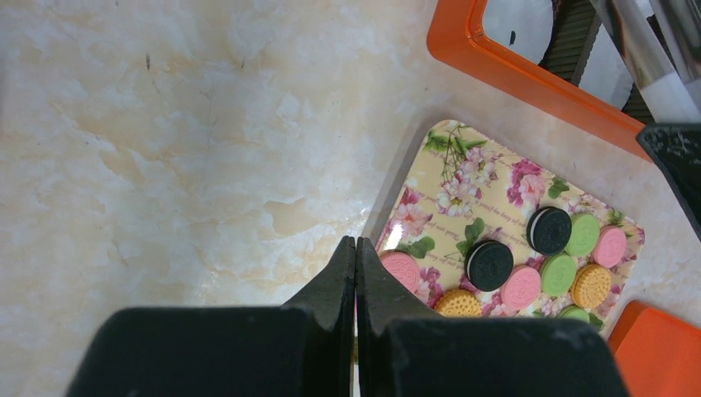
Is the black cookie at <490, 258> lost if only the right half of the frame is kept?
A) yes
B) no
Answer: B
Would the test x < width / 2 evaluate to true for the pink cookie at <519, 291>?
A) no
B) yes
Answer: A
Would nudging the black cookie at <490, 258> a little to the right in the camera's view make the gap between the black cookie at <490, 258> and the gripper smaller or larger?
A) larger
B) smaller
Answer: A
